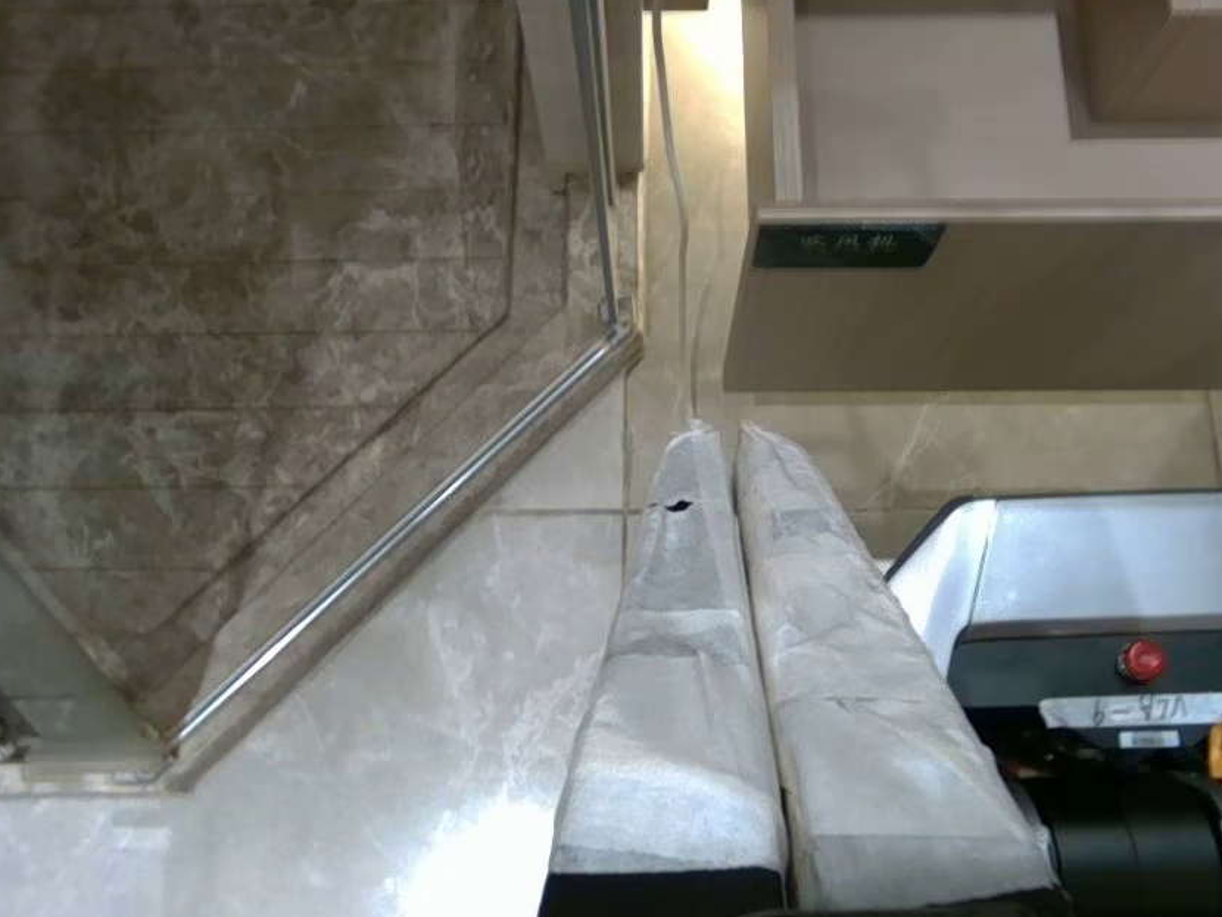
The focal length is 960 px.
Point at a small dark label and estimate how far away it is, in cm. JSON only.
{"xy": [850, 245], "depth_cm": 50.8}
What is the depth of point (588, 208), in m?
0.935
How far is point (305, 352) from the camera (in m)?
0.948
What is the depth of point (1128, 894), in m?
0.641
